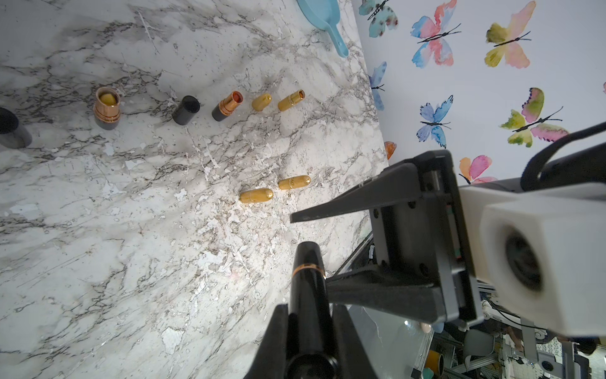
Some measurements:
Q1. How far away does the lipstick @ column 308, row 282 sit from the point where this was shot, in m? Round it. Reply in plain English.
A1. Somewhere near 0.11 m.

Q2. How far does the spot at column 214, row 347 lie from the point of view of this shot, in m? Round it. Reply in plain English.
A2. It's about 0.29 m away.

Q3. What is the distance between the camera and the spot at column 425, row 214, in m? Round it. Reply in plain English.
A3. 0.12 m, roughly.

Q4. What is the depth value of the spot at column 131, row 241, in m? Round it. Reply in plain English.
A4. That's 0.24 m.

